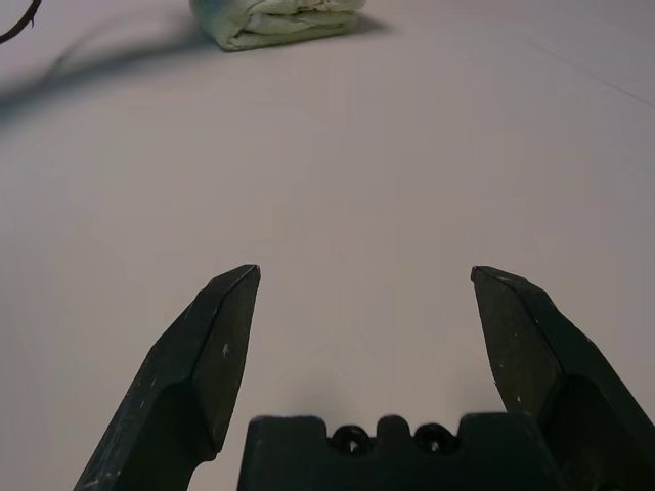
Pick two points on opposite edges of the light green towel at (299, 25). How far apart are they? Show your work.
Actual size ≈ 18.1 cm
Opposite edges: (201, 25), (354, 25)
Apparent size = 354 - 201 = 153 px
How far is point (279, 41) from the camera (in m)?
0.446
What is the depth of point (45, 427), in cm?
16.2
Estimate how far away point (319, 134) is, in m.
0.317
